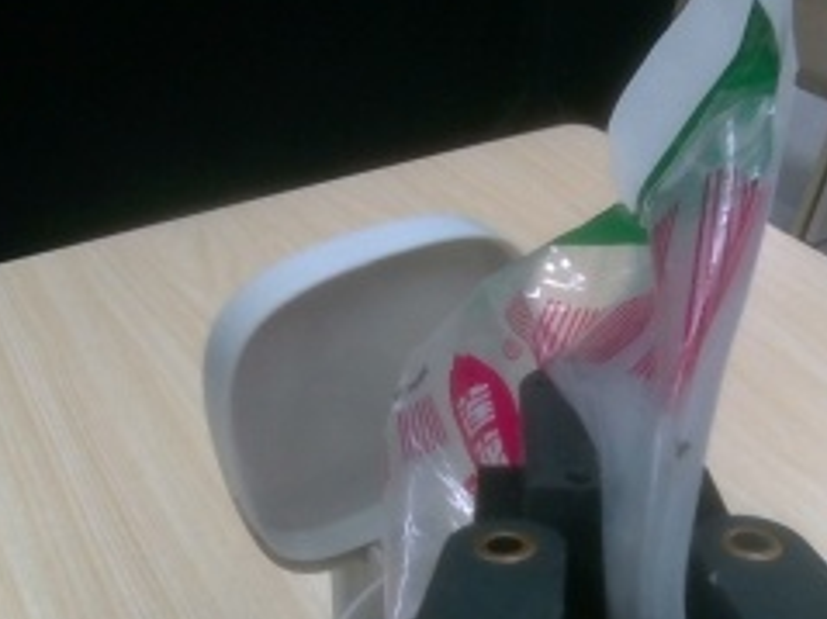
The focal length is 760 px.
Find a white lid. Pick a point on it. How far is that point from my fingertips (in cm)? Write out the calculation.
Where the fingertips would meet: at (570, 413), depth ≈ 11.2 cm
White lid: at (320, 326), depth ≈ 14.0 cm
Forward = object depth - fingertip depth = 14.0 - 11.2 = 2.8 cm
Right of the fingertips ≈ -4.4 cm
Down from the fingertips ≈ -1.5 cm
Straight-line distance = √(forward² + right² + down²) = √(2.8² + (-4.4)² + (-1.5)²) = 5.4 cm
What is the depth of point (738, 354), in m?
0.42
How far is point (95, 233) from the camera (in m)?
0.48
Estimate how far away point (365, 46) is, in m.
0.54
